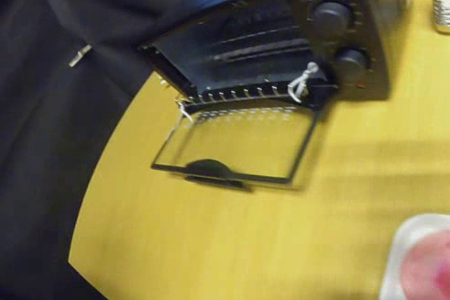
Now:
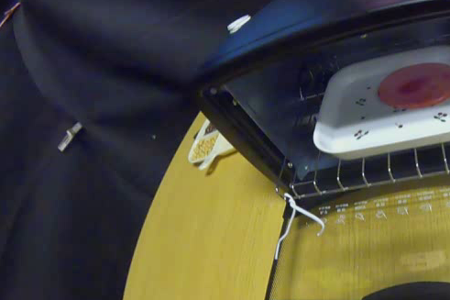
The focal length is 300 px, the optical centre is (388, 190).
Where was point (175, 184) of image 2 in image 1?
[148, 94]
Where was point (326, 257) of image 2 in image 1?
[199, 145]
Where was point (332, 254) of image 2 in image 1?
[201, 144]
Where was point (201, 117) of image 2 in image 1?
hidden
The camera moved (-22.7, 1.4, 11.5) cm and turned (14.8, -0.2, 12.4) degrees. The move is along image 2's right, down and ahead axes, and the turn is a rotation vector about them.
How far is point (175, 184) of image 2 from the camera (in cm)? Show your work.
In image 1: (148, 94)
Lens distortion: too large to triangulate
Depth by eye ≈ 43.4 cm
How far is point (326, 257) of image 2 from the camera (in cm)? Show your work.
In image 1: (199, 145)
Lens distortion: too large to triangulate
Depth by eye ≈ 27.3 cm
